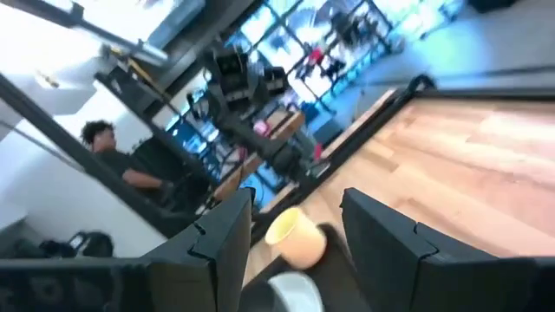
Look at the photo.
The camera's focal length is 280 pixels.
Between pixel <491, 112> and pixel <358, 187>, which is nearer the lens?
pixel <491, 112>

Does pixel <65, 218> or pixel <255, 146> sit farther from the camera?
pixel <65, 218>

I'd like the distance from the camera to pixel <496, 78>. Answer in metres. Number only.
2.161

